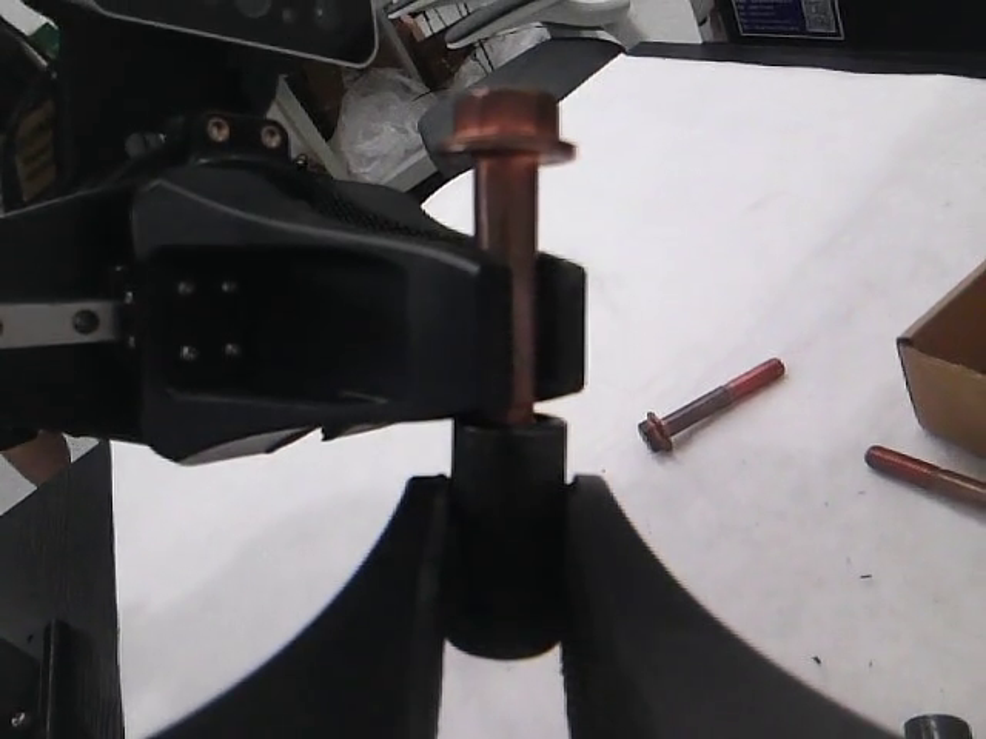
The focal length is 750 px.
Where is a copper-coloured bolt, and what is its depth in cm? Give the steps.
Location: (655, 430)
Edges: (645, 441), (771, 358)
Size in the image = sqrt((771 - 645)**2 + (441 - 358)**2) = 151 px
Physical size ~ 7.3 cm
Distance from the camera = focal length * physical size / size in the image = 750 * 7.3 / 151 = 36.3 cm
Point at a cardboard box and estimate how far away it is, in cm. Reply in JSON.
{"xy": [935, 388], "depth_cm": 27.5}
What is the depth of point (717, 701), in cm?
6.4
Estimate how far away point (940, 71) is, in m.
0.502
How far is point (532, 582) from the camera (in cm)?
10.7
